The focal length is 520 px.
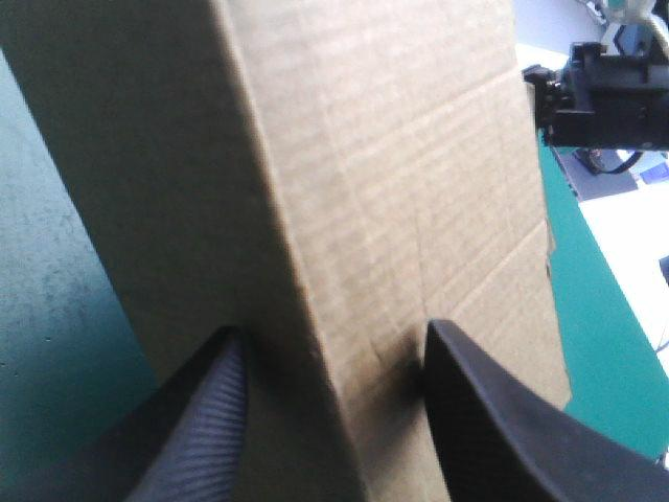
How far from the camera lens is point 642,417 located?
64.8 cm

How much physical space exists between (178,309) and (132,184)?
0.03m

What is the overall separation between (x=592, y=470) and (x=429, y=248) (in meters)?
0.07

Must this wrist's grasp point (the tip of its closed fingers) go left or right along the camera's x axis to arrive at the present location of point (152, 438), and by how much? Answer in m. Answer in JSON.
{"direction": "left", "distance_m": 0.027}

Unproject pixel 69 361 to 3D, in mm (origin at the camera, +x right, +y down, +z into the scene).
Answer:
(-178, 93, 356)

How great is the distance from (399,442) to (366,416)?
0.051ft

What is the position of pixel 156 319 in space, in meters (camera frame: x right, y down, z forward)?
(-0.049, 0.027, 0.146)

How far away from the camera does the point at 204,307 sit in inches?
4.98

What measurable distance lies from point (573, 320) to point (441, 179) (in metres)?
0.60

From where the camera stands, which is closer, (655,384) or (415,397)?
(415,397)

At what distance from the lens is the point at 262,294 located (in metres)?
0.11

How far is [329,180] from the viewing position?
106 millimetres

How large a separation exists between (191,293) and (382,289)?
4.7cm

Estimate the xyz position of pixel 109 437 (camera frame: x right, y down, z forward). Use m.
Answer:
(-0.032, 0.030, 0.075)

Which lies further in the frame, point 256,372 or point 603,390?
point 603,390

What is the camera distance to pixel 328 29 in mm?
105

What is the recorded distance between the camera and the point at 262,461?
140 millimetres

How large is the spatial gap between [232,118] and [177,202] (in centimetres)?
3.1

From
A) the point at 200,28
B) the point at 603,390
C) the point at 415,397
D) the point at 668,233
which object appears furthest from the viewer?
the point at 668,233

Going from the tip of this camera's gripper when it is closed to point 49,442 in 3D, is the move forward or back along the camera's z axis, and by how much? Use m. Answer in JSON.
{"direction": "forward", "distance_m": 0.212}

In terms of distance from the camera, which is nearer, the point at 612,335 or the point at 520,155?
the point at 520,155

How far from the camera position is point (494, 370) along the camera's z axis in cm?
9.2

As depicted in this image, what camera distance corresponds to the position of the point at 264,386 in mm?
123

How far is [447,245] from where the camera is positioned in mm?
141

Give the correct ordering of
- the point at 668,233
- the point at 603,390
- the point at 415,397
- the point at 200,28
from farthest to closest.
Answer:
the point at 668,233, the point at 603,390, the point at 415,397, the point at 200,28

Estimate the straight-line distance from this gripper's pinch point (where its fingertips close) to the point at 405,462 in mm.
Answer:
31

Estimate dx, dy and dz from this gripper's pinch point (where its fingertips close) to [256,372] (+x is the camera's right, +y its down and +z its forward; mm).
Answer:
(-19, 3, 2)
